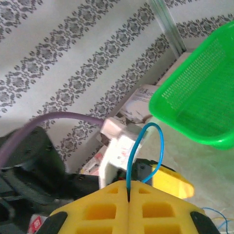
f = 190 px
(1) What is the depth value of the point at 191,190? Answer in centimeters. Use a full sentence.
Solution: The camera sees the point at 191,190 at a depth of 25.0 centimeters.
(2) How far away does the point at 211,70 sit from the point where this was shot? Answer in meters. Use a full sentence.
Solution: The depth of the point at 211,70 is 0.572 meters.
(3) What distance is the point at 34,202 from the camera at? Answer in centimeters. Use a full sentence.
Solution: The distance between the lens and the point at 34,202 is 22.0 centimeters.
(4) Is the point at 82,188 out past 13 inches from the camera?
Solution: no
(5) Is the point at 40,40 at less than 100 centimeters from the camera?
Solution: yes
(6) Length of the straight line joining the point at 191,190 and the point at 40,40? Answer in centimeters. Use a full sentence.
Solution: The estimated distance from the point at 40,40 to the point at 191,190 is 56.4 centimeters.
